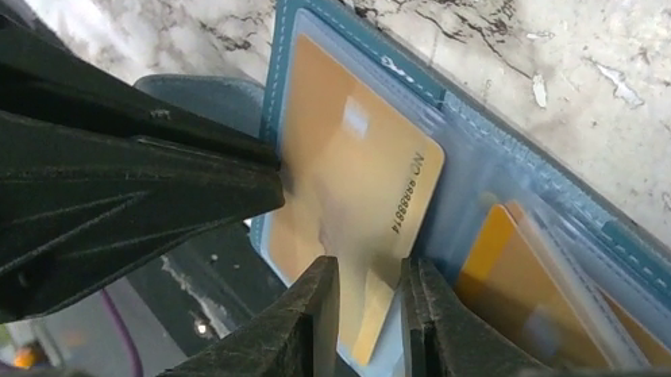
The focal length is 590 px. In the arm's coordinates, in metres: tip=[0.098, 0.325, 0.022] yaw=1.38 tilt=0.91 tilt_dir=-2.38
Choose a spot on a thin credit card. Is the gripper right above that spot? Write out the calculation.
Thin credit card: pixel (359, 156)
Going straight down, the gripper lands at: (384, 263)
Error right in the image: about -0.007 m
Error up in the image: about 0.027 m
Image right, in the arm's axes = (cos(yaw), sin(yaw)) = (cos(1.38), sin(1.38)) = (0.190, 0.982)
Image up, in the arm's axes = (-sin(yaw), cos(yaw)) = (-0.982, 0.190)
Move = error right * image right + error up * image up = -0.007 * (0.190, 0.982) + 0.027 * (-0.982, 0.190) = (-0.028, -0.002) m
Goal = tip + move = (0.098, 0.325) + (-0.028, -0.002) = (0.070, 0.323) m
Length of the move = sqrt((-0.028)^2 + (-0.002)^2) = 0.028 m
Lined up (within 0.02 m)? 0.028 >= 0.02, so no
